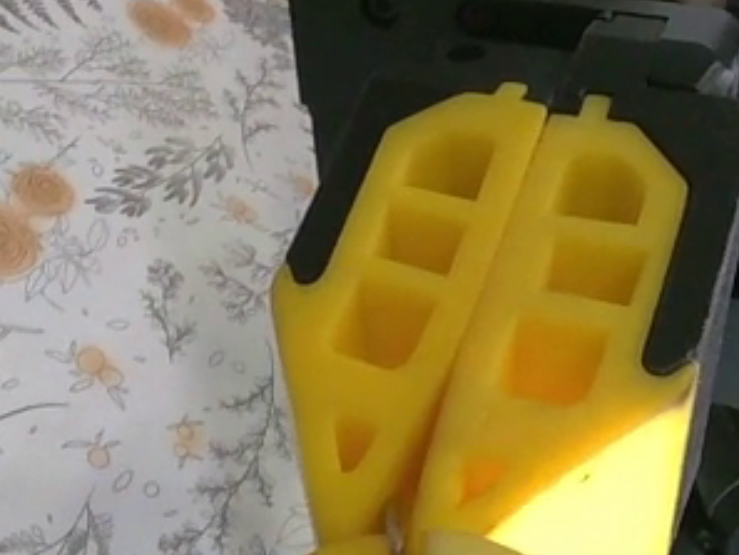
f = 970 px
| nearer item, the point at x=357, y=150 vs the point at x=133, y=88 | The point at x=357, y=150 |
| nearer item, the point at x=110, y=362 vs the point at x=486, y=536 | The point at x=486, y=536 |
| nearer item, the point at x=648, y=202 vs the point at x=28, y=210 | The point at x=648, y=202 |
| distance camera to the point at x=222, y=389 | 0.418 metres |
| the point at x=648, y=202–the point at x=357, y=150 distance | 0.038 metres |
